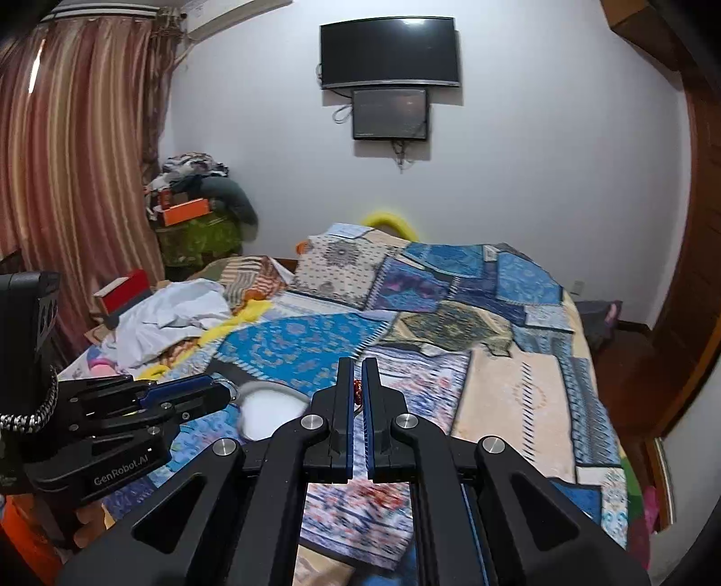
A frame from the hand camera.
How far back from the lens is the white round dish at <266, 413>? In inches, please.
Maybe 12.3 inches.
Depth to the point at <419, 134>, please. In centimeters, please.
Somewhere near 118.9 centimeters.
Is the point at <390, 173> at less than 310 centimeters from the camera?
Yes
